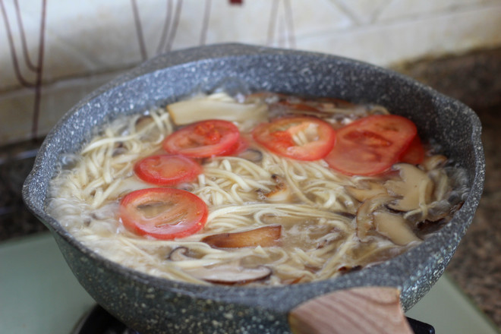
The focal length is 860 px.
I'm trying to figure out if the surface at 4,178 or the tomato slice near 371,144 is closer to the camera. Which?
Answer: tomato slice near 371,144
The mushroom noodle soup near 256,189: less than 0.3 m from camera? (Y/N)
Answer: N
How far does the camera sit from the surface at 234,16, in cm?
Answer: 56.6
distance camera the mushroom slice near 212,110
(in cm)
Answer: 48.0
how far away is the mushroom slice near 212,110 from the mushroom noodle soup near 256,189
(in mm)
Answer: 73
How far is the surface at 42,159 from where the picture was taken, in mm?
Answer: 390
